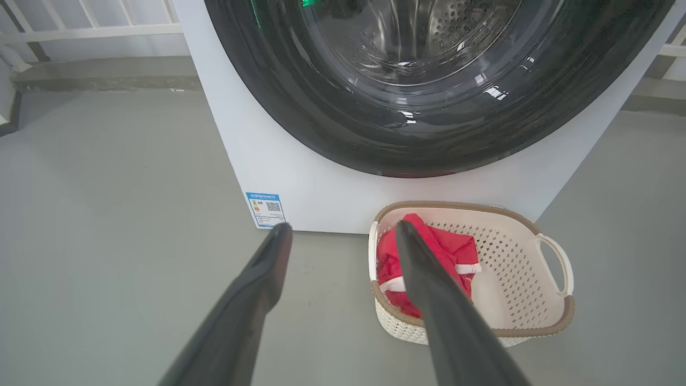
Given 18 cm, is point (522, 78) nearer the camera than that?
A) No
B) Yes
A
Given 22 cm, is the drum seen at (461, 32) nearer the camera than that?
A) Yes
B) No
B
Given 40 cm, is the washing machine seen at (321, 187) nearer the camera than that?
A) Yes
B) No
B
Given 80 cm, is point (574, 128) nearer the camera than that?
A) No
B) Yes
B
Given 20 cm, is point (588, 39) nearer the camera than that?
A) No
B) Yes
A
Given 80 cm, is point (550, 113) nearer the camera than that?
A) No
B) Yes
B
